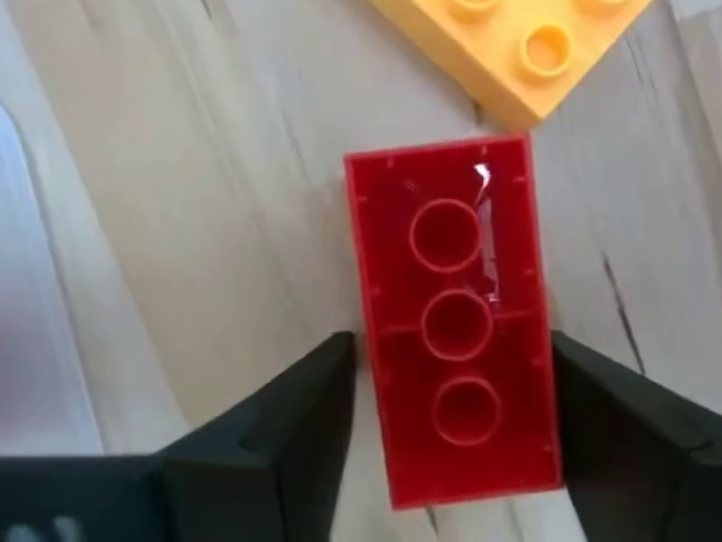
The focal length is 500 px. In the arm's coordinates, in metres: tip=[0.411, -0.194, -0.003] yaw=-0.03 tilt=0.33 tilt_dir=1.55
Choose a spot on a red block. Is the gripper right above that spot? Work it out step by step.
Red block: at (456, 316)
Going straight down, the gripper lands at: (446, 354)
Gap right in the image ~ 0.000 m
Gap up in the image ~ 0.011 m
Image right, in the arm's axes = (cos(yaw), sin(yaw)) = (cos(-0.03), sin(-0.03)) = (1.000, -0.030)
Image up, in the arm's axes = (-sin(yaw), cos(yaw)) = (0.030, 1.000)
Move = gap right * image right + gap up * image up = 0.000 * (1.000, -0.030) + 0.011 * (0.030, 1.000) = (0.000, 0.011) m
Goal = tip + move = (0.411, -0.194) + (0.000, 0.011) = (0.411, -0.183) m
Length of the move = sqrt(0.000**2 + 0.011**2) = 0.011 m
Lined up (within 0.02 m)? 0.011 < 0.02, so yes
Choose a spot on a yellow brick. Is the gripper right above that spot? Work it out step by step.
Yellow brick: at (530, 35)
Going straight down, the gripper lands at: (446, 354)
Gap right in the image ~ 0.013 m
Gap up in the image ~ 0.060 m
Image right, in the arm's axes = (cos(yaw), sin(yaw)) = (cos(-0.03), sin(-0.03)) = (1.000, -0.030)
Image up, in the arm's axes = (-sin(yaw), cos(yaw)) = (0.030, 1.000)
Move = gap right * image right + gap up * image up = 0.013 * (1.000, -0.030) + 0.060 * (0.030, 1.000) = (0.015, 0.060) m
Goal = tip + move = (0.411, -0.194) + (0.015, 0.060) = (0.426, -0.134) m
Length of the move = sqrt(0.015**2 + 0.060**2) = 0.062 m
Lined up (within 0.02 m)? 0.062 >= 0.02, so no
